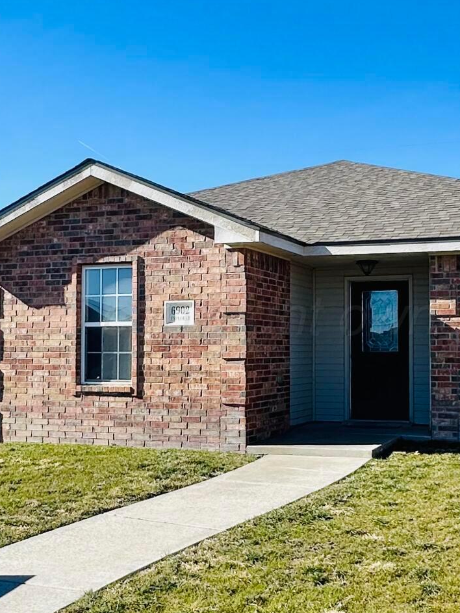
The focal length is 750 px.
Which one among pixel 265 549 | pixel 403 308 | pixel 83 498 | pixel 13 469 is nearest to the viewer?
pixel 265 549

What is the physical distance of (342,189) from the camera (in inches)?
588

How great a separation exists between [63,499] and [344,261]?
6.51 m

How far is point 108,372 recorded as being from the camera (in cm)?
1178

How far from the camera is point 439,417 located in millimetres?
11063

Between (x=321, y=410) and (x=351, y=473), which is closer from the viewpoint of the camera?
(x=351, y=473)

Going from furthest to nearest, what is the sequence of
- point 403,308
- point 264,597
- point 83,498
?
point 403,308 > point 83,498 > point 264,597

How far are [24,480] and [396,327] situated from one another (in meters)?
6.45

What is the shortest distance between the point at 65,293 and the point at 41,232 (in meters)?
1.06

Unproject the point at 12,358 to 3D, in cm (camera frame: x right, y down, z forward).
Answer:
(-341, 84, 1236)

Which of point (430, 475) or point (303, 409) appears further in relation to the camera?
point (303, 409)

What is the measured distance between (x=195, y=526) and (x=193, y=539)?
1.45 ft

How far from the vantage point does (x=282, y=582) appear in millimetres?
4876

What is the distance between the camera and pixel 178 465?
963 centimetres

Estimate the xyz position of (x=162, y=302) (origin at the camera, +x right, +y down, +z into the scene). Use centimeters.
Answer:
(-98, -5, 1127)

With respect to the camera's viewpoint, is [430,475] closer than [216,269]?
Yes

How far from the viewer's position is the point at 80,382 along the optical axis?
11896 millimetres

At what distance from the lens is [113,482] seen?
28.6ft

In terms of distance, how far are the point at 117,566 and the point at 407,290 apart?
8.16 metres

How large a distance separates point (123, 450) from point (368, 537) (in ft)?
18.4

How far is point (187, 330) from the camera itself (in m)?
11.1

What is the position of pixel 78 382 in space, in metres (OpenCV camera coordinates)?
(-2.29, 1.18, 11.89)

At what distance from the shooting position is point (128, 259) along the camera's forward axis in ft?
37.9
